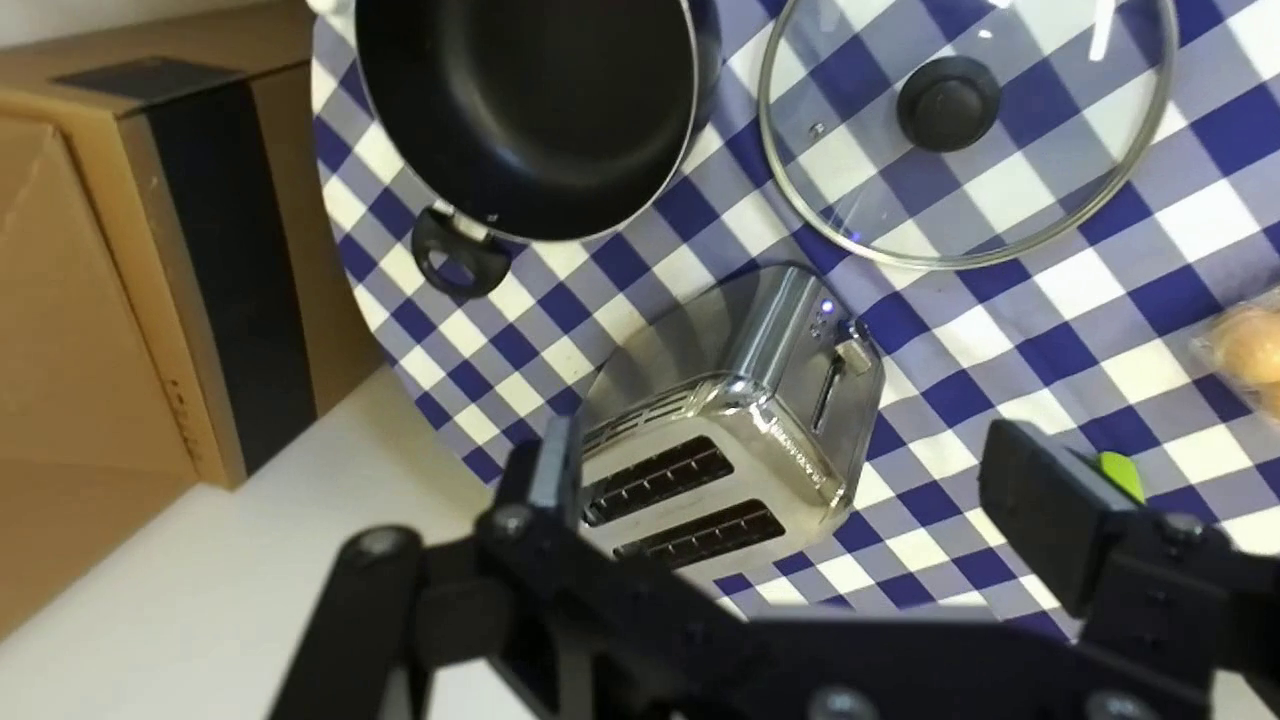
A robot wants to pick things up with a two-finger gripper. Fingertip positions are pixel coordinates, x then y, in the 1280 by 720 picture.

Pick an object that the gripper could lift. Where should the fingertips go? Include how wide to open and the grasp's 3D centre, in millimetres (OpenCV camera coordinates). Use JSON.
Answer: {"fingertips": [[881, 103], [1018, 96]], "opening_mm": 81, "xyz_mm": [199, -168, 474]}

